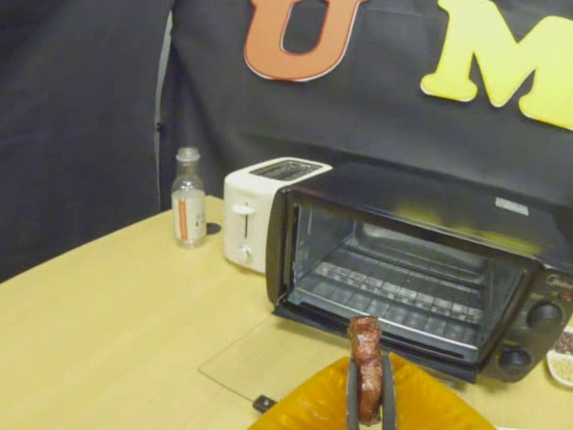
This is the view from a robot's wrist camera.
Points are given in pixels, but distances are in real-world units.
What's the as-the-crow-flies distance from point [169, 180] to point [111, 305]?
About 59.5 centimetres.

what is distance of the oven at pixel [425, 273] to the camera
About 46.4 centimetres.

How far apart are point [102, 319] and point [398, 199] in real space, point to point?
About 43.4 centimetres.

